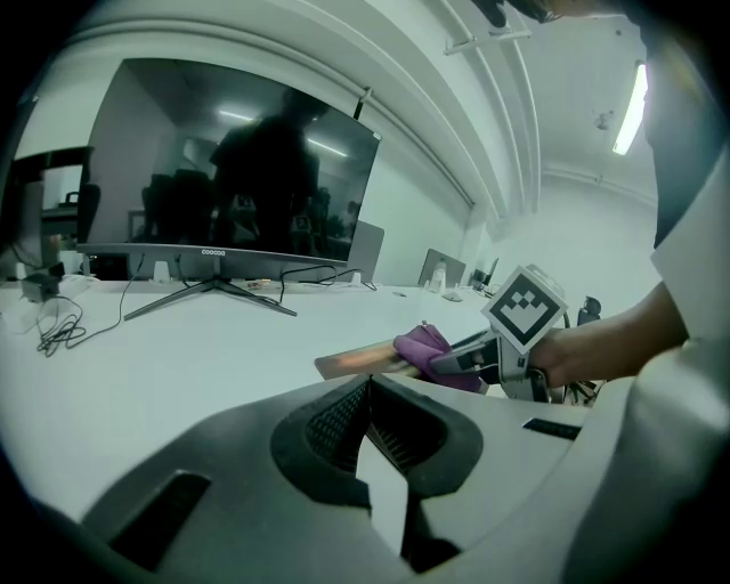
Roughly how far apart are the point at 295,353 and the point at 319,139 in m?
0.406

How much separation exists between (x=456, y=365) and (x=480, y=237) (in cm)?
214.4

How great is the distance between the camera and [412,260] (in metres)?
1.380

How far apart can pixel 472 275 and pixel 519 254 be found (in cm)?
106.6

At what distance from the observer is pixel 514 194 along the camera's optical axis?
1876mm

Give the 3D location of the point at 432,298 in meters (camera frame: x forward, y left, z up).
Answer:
(0.840, -0.337, -0.033)

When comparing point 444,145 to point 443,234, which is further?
point 443,234

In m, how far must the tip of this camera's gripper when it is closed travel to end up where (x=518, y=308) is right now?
0.149

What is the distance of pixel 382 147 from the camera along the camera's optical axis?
0.828 m

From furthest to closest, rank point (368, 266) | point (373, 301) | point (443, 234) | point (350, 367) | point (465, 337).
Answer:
point (443, 234)
point (368, 266)
point (373, 301)
point (465, 337)
point (350, 367)

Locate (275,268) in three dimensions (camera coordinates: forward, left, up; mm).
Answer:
(466, 265, 68)

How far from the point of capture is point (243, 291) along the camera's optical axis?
1.083ft

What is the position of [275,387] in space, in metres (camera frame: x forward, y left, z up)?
(0.173, 0.106, -0.112)

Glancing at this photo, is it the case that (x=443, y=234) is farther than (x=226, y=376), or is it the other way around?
(x=443, y=234)

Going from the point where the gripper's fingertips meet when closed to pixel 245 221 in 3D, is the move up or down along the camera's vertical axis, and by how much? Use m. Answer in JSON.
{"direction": "up", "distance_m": 0.184}

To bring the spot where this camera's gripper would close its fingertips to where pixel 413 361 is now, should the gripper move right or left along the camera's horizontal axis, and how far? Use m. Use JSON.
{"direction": "right", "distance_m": 0.068}

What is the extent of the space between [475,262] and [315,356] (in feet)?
7.229

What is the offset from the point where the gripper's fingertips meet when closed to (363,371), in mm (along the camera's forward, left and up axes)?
(125, 12, -61)

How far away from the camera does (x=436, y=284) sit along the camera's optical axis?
1022 millimetres

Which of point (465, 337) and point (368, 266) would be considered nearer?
point (465, 337)

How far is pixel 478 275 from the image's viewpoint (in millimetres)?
1969

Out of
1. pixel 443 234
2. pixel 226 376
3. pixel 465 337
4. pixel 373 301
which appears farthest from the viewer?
pixel 443 234

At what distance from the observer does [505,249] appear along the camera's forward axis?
2.189 m

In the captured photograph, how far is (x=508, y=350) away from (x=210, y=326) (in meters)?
0.412

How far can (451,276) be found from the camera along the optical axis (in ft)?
4.202

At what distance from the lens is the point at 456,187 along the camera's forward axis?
1.439m

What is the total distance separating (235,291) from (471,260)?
2225mm
